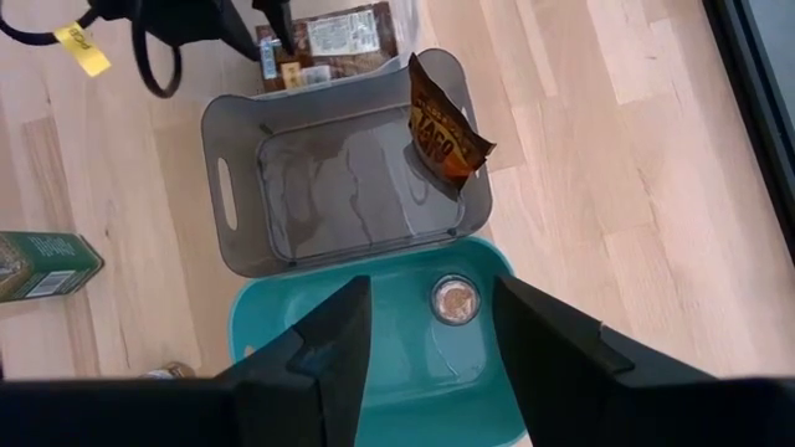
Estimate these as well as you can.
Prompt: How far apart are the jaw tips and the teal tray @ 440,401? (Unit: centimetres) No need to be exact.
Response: Estimated at 27 centimetres.

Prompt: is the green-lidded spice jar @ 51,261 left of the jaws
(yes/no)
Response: Yes.

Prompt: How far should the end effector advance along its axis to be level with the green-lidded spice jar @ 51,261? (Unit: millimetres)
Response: Roughly 197 millimetres ahead of the tips.

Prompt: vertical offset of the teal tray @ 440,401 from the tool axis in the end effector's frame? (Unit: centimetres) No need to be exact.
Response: The TCP, moving up or down in the gripper frame to center on the teal tray @ 440,401, needs to go 21 centimetres down.

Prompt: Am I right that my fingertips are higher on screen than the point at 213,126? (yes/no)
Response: No.

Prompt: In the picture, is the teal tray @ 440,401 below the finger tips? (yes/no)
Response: Yes.

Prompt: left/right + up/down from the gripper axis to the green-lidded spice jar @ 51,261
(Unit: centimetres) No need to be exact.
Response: It's 29 centimetres to the left and 9 centimetres down in the gripper's frame.

